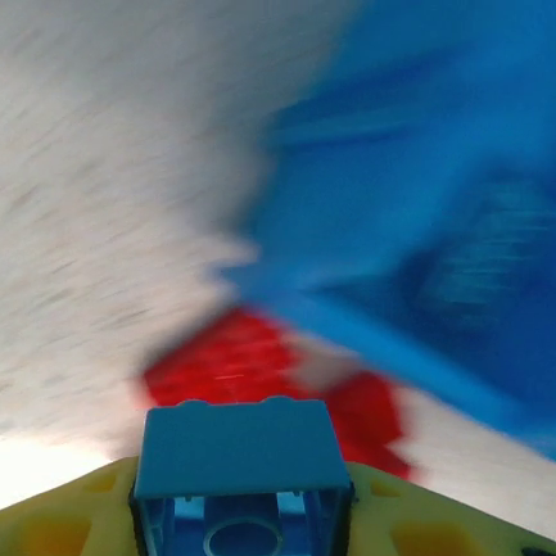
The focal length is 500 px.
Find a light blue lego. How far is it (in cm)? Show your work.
Position in the image: (243, 487)
Endpoints: (135, 507), (348, 507)
Size in pixels = 348 - 135 = 213 px
Physical size ≈ 3.0 cm
Depth = focal length * physical size / size in pixels = 500 * 3.0 / 213 = 7.0 cm
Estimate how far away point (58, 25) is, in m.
0.172
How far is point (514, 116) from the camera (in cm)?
23.8
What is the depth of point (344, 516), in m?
0.071
